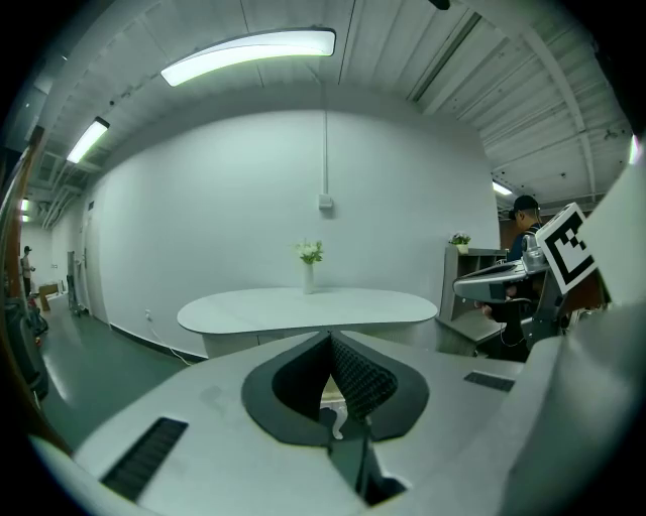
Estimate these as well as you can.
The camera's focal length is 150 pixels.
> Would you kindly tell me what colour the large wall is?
The large wall is white.
> Please estimate how far the table located at (253, 311) lies from point (218, 139). Answer in cm. Format: JSON
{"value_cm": 132.0}
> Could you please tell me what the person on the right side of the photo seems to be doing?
Sitting, perhaps working
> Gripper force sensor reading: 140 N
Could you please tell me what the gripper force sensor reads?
140 N
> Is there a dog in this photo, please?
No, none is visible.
